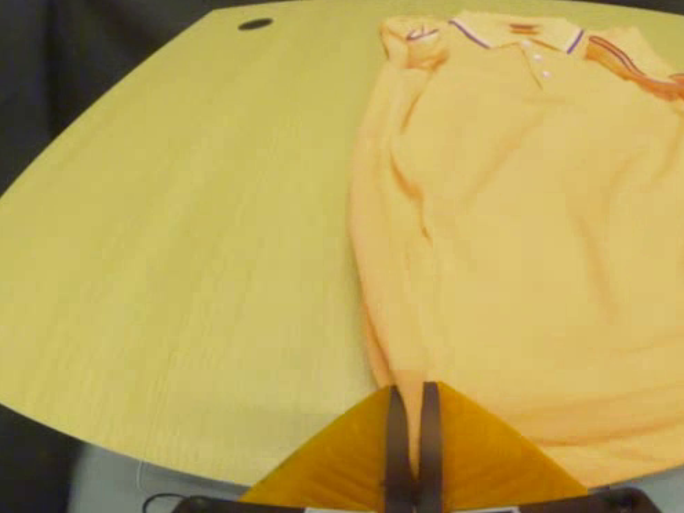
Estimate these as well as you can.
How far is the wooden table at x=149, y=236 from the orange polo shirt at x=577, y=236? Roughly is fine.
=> 29cm
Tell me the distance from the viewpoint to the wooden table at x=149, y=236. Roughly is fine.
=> 30cm
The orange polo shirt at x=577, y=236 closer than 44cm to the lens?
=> yes
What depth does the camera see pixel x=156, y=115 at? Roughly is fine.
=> 44cm
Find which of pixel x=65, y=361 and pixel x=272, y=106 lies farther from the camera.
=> pixel x=272, y=106
